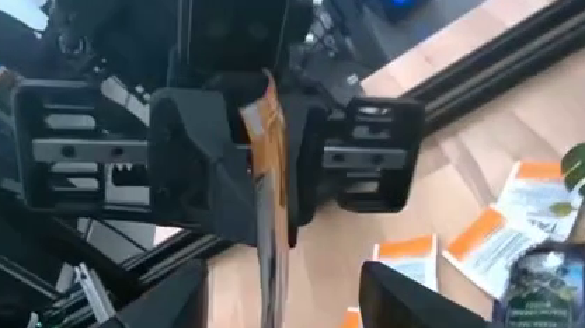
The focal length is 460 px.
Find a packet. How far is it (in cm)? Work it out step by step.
Pixel: (493, 243)
Edges: (470, 277), (514, 220)
Size in pixels = sqrt((514 - 470)**2 + (277 - 220)**2) = 72 px
Actual size ~ 6.4 cm
Depth = focal length * actual size / size in pixels = 460 * 6.4 / 72 = 40.9 cm
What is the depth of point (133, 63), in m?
0.26
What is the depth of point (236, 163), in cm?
15.7
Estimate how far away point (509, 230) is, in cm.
38.8
